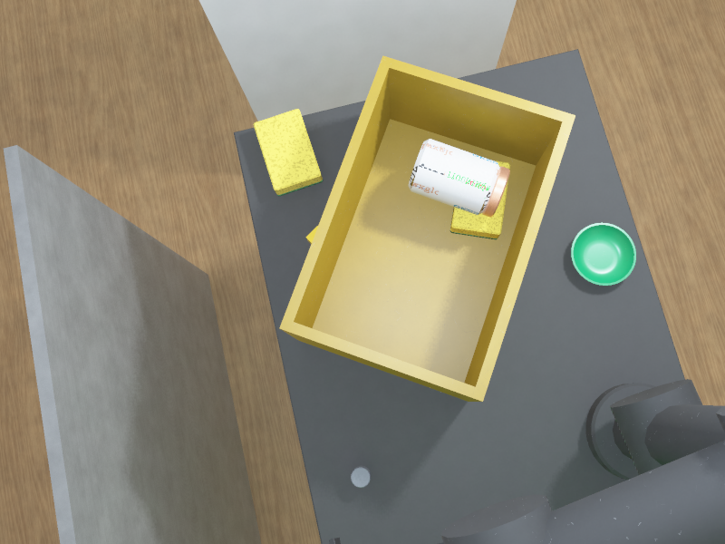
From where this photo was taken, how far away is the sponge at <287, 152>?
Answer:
1.031 meters
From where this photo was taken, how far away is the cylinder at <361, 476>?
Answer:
0.945 meters
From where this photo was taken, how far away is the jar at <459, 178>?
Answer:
0.926 meters
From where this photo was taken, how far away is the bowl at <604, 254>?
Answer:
1.010 meters
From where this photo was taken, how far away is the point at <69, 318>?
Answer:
1.008 meters
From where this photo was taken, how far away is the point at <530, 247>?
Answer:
0.849 meters
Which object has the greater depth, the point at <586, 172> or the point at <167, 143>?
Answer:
the point at <167, 143>
